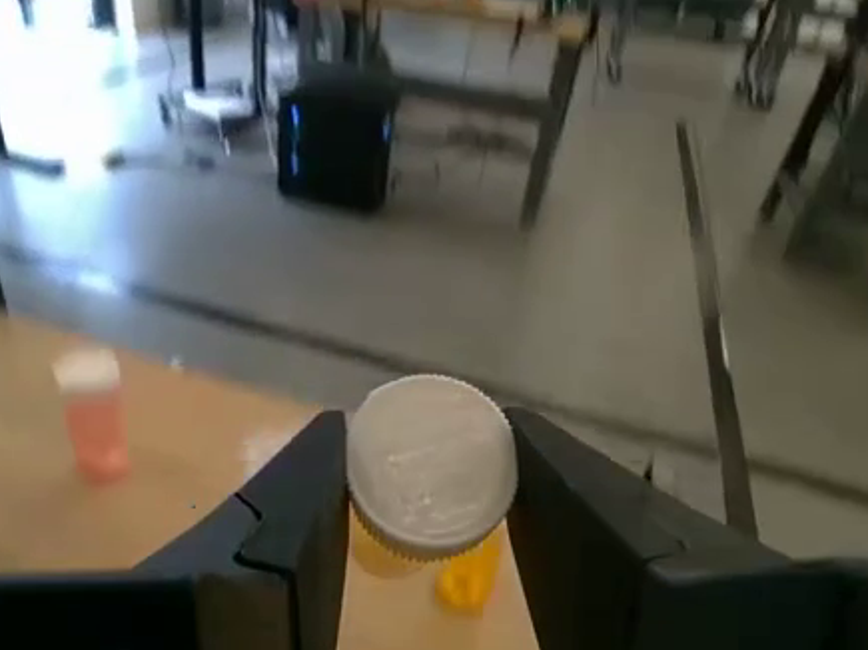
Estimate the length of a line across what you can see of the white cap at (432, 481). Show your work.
True size ≈ 2.6 cm
Endpoints: (432, 375), (432, 559)
Size in pixels = 559 - 375 = 184 px
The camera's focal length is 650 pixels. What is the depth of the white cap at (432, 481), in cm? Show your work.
Depth = focal length × true size / size in pixels = 650 × 2.6 / 184 = 9.2 cm
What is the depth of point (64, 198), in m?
2.802
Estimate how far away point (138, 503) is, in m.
0.305
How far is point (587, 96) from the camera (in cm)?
495.1
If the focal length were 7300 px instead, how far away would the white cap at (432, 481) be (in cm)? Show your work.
Depth = focal length × true size / size in pixels = 7300 × 2.6 / 184 = 103.2 cm
